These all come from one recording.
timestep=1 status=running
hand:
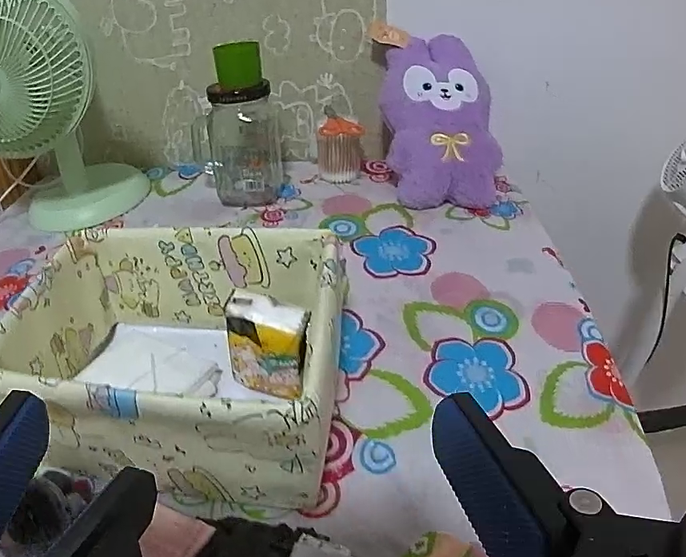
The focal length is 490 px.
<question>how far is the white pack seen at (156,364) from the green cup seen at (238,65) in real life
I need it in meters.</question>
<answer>0.337m</answer>
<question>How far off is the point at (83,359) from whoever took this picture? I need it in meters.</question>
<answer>0.326m</answer>
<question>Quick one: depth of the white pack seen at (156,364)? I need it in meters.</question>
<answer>0.311m</answer>
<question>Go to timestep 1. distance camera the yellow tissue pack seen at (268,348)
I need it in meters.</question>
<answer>0.286m</answer>
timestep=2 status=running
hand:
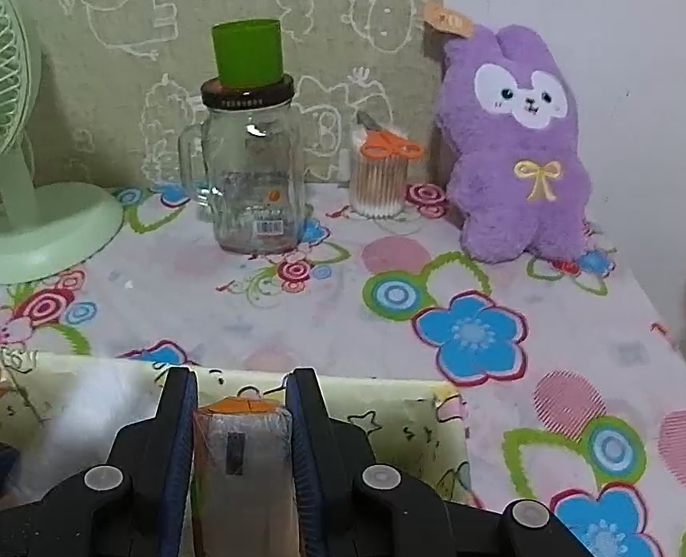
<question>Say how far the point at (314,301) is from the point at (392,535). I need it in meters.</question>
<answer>0.298m</answer>
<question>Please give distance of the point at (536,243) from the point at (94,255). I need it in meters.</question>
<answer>0.394m</answer>
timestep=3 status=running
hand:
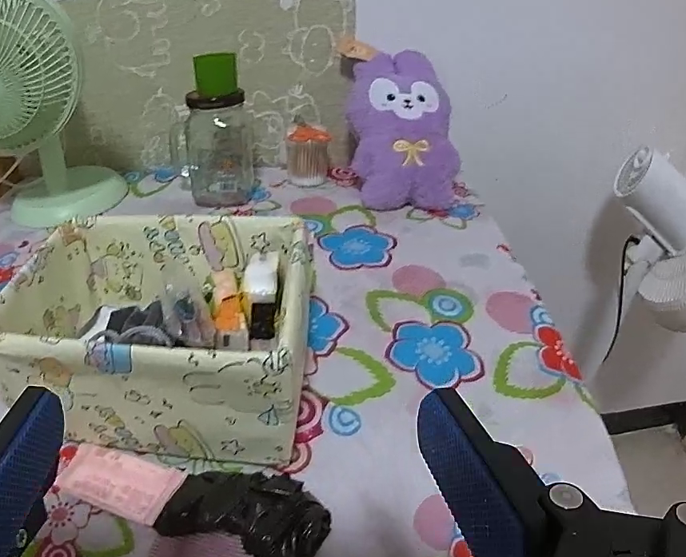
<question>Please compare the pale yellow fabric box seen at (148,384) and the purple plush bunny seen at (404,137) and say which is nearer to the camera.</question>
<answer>The pale yellow fabric box</answer>
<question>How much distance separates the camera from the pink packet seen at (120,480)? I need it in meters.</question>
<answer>0.250m</answer>
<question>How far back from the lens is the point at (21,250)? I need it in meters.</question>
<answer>0.496m</answer>
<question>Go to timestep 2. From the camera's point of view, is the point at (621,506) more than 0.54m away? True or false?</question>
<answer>False</answer>
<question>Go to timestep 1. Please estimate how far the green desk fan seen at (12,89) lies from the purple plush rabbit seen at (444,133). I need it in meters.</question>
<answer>0.468m</answer>
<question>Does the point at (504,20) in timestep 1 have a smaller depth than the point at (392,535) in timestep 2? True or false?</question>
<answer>False</answer>
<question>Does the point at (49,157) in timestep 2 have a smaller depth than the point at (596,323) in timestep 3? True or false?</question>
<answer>True</answer>
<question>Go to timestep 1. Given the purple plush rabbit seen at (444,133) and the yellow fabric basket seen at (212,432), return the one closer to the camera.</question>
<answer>The yellow fabric basket</answer>
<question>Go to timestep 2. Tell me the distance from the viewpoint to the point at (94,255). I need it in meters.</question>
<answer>0.409m</answer>
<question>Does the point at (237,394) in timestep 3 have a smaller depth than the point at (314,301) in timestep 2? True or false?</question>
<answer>True</answer>
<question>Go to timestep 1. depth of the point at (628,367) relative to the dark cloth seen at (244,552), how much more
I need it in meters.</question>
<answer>0.552m</answer>
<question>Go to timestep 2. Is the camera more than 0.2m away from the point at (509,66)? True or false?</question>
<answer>True</answer>
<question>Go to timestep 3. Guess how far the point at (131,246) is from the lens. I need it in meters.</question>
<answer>0.365m</answer>
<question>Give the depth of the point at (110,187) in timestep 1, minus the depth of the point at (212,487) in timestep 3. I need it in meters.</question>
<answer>0.337m</answer>
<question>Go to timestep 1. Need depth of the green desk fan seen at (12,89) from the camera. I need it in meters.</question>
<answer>0.387m</answer>
